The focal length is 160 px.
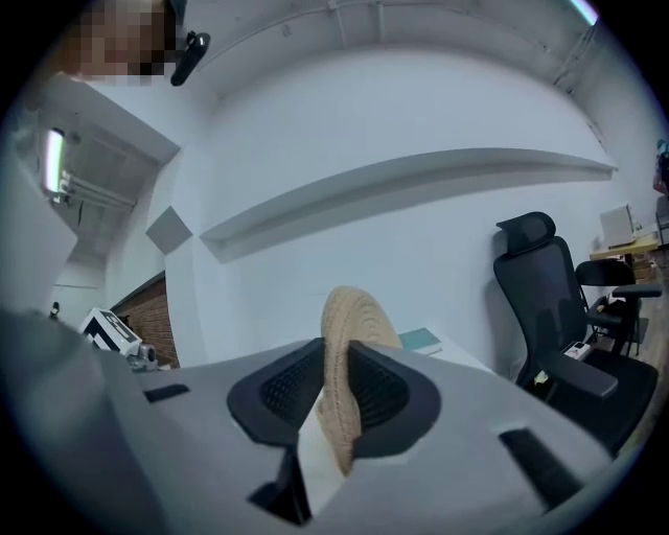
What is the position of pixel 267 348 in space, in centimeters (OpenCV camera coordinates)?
(-36.9, 45.9, 73.6)

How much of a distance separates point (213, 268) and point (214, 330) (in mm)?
355

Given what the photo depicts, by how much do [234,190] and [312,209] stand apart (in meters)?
0.42

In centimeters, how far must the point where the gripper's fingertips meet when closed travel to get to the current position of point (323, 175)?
64.7

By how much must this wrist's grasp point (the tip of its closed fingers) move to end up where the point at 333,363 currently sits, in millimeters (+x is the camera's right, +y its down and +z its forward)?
(5, 17, -9)

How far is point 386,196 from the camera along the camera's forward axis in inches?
27.72

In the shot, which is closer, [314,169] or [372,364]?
[372,364]

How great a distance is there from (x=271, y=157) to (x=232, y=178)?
0.831 ft

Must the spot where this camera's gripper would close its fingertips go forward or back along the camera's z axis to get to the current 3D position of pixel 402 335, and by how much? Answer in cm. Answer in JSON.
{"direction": "forward", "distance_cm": 48.5}

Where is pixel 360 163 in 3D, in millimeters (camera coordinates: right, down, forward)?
(96, -402, 578)

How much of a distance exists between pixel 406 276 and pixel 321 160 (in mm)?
624

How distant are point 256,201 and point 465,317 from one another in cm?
108.7

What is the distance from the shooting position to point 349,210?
2.402ft

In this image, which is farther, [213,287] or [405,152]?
[213,287]

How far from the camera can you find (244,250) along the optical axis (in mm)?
829

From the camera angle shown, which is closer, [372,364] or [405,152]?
[372,364]

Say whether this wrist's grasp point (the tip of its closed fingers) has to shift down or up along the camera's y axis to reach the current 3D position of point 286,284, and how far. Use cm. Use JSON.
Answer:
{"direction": "down", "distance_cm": 5.9}

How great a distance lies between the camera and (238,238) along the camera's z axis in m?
0.85

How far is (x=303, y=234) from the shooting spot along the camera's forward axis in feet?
2.51

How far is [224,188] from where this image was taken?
717 millimetres

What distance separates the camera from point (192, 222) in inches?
27.39

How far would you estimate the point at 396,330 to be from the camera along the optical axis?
24.85 inches

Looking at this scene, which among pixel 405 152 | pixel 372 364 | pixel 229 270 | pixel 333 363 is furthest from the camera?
pixel 229 270

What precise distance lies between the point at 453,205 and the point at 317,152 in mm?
686

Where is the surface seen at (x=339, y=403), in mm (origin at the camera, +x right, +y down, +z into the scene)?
(2, 96, 85)

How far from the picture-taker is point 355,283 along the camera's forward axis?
68.8 cm

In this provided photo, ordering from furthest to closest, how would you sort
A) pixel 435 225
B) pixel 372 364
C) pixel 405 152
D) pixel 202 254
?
pixel 202 254, pixel 435 225, pixel 405 152, pixel 372 364
